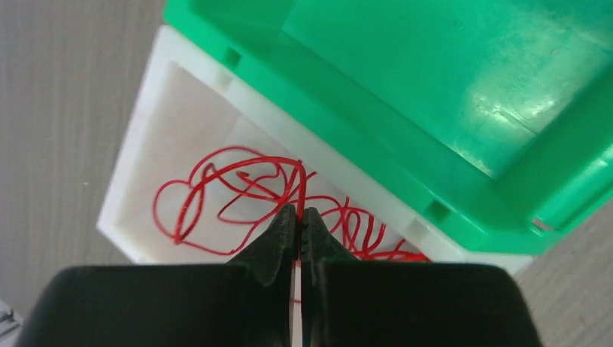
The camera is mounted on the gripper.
Find a white bin. Give the pixel, then the depth in centimeters.
<125, 193>, 16 cm

From where this photo was taken, how far away is the spot at <143, 245>? No need to be exact.
17 cm

